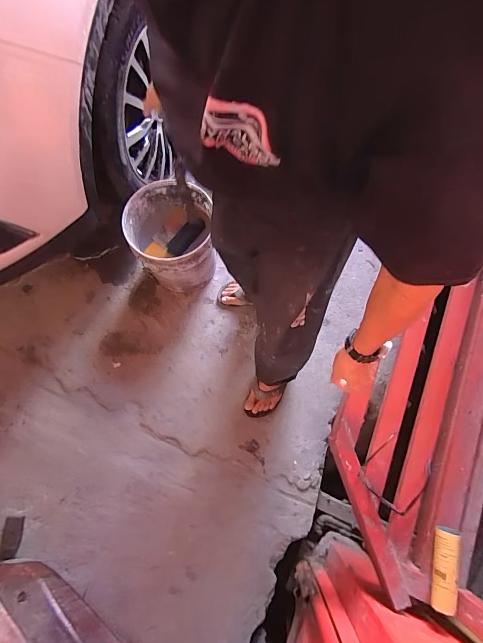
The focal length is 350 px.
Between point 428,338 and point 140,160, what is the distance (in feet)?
3.417

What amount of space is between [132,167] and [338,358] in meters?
0.926

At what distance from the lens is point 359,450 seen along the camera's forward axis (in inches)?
34.29

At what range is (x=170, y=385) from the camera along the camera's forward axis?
4.082 feet

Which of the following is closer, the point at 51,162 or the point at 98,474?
the point at 51,162

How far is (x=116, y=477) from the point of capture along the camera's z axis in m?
1.143

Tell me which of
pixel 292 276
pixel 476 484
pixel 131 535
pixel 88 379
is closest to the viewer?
pixel 292 276

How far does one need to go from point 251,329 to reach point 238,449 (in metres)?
0.426

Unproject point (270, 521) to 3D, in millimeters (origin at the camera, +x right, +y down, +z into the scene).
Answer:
(91, 640, 1107)

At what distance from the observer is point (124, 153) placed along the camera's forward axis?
105.4cm

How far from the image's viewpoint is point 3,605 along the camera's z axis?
1.043 metres

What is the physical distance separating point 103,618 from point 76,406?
64.0 centimetres

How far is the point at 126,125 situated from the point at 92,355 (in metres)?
0.782

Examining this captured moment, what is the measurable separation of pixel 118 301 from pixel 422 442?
44.18 inches

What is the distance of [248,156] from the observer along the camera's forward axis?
0.305 metres

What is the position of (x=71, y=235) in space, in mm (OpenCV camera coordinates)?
(-525, -267, 1071)

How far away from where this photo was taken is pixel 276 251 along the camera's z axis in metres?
0.619

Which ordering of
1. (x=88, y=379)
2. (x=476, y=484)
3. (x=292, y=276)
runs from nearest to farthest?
(x=292, y=276)
(x=476, y=484)
(x=88, y=379)

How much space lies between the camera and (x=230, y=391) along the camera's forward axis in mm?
1234

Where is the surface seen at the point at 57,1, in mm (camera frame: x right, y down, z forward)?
(-369, -642, 696)

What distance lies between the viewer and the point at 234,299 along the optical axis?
1.315 m

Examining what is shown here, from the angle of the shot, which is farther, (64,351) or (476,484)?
(64,351)

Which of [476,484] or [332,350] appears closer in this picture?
[476,484]
